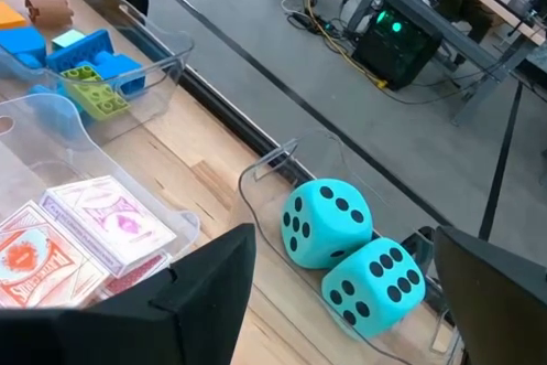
(1) How far is the green brick near <100, 100> in front of your fingers, counting only the direction they point?
Solution: 289mm.
(2) Give the distance from the end effector fingertips to the dice near <326, 218>.
Solution: 271mm.
(3) To grab the green brick near <100, 100>, do I steer left or right?
Solution: Left.
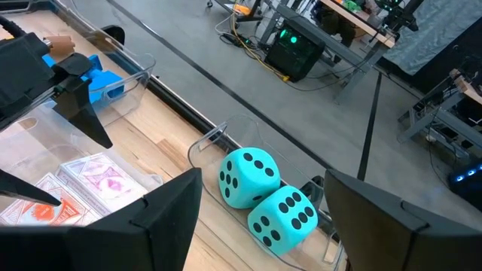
(4) How far is the dice near <248, 178> in front of your fingers, counting only the direction they point?
Solution: 239mm.
